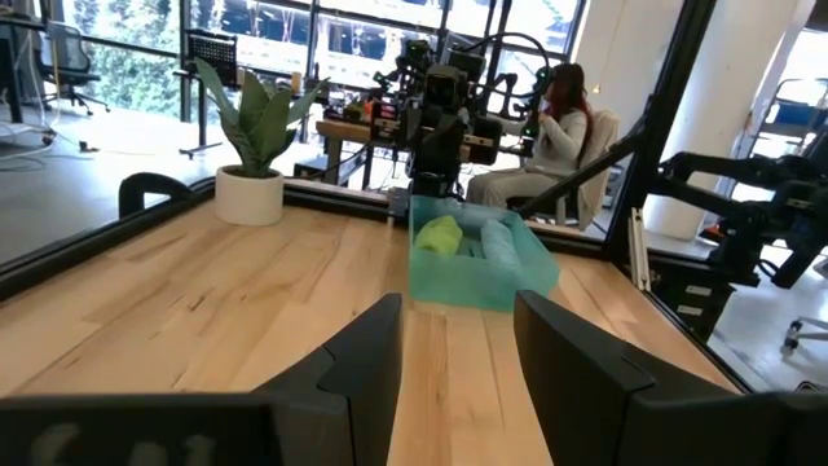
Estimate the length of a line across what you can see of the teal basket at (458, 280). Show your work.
True size ≈ 18.3 cm
Edges: (409, 247), (557, 264)
Size in pixels = √((557 - 409)² + (264 - 247)²) = 149 px
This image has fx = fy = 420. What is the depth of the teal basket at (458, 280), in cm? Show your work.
Depth = focal length · true size / size in pixels = 420 · 18.3 / 149 = 51.6 cm
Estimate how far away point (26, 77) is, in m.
3.403
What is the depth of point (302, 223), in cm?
68.0
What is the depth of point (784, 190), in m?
0.696
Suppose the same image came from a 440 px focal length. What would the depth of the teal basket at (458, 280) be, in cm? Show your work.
Depth = focal length · true size / size in pixels = 440 · 18.3 / 149 = 54.0 cm
